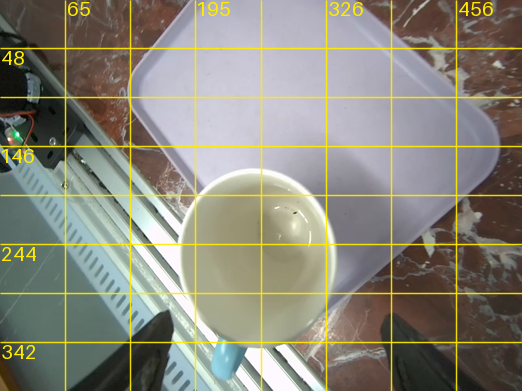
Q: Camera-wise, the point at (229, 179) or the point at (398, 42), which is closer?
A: The point at (229, 179).
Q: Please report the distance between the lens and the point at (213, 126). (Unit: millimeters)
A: 237 mm.
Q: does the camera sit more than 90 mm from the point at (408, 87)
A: Yes.
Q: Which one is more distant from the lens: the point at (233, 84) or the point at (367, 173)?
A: The point at (233, 84).
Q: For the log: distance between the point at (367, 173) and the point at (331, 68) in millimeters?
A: 99 mm.
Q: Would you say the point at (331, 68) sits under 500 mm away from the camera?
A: Yes.
